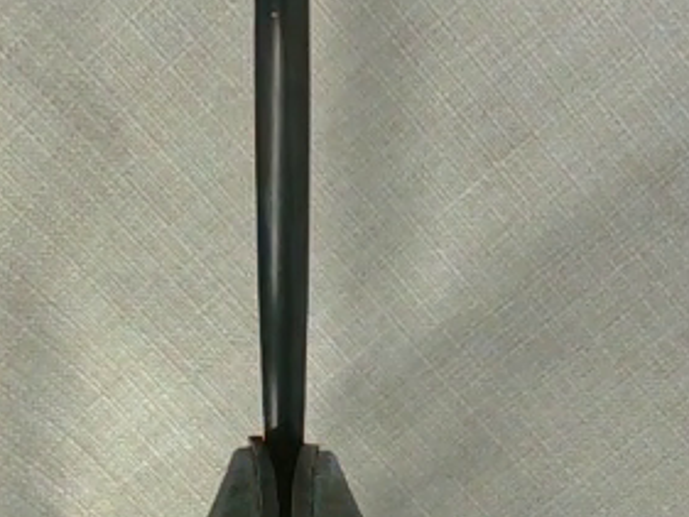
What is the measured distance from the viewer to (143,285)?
0.175 meters

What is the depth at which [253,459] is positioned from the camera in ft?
0.447

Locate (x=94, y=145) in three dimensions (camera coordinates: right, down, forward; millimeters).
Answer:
(-45, -20, 171)

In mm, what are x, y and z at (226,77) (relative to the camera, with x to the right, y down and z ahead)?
(-21, -31, 169)

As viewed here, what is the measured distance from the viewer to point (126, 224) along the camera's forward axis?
0.567 feet

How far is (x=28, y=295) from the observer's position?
0.576 ft

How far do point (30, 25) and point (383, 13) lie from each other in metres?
0.061

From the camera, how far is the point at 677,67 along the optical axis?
6.47 inches

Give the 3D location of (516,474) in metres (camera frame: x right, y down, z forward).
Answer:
(0.032, 0.041, 0.178)

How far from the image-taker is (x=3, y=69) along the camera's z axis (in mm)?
168

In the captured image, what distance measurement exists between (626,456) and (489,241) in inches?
1.89

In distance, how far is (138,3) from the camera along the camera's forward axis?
167 mm

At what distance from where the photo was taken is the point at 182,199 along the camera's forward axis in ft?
0.565

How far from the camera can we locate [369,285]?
17.3 cm

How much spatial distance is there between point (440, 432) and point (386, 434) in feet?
0.033

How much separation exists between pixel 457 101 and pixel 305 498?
0.259ft

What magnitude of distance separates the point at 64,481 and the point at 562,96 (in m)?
0.117

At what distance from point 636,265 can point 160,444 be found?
0.093 meters
